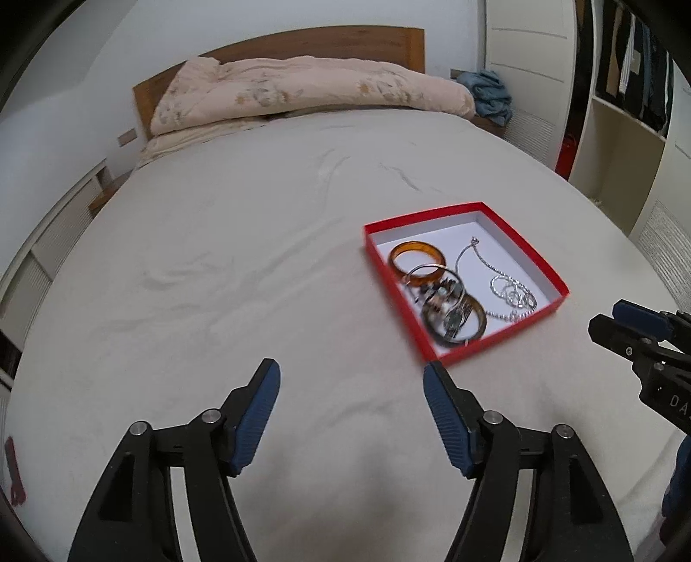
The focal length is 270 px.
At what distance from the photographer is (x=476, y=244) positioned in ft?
1.169

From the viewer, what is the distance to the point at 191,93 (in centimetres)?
86.5

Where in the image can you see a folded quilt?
[302,87]

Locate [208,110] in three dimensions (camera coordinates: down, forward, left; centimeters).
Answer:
(-85.1, 87.9, 66.2)

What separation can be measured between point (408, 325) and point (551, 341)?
183mm

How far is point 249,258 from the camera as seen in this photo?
37.0cm

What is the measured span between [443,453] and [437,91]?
136.4cm

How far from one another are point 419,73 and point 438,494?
1.511 metres

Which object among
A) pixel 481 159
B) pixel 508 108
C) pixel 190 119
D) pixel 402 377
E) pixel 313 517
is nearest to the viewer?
pixel 313 517

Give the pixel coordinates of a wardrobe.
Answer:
(626, 108)

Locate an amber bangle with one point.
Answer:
(417, 255)

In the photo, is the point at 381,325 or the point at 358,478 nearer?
the point at 358,478

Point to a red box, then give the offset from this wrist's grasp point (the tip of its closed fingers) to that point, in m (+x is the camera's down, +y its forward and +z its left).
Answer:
[544, 268], offset (-0.068, 0.149, -0.252)

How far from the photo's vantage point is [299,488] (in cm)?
18.0

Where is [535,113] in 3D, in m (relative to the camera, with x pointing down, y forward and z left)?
(-1.041, 0.987, -1.058)

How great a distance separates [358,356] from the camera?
0.263 m

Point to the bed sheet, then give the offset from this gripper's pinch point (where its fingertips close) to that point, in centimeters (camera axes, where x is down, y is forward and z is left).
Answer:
(216, 260), offset (-8.8, 24.4, 21.0)

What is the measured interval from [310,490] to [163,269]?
405 mm

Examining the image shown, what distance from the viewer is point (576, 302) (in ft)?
0.925

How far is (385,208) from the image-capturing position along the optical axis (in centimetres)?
43.4

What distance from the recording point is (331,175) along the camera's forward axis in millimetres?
534

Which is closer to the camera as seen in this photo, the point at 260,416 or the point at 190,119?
the point at 260,416
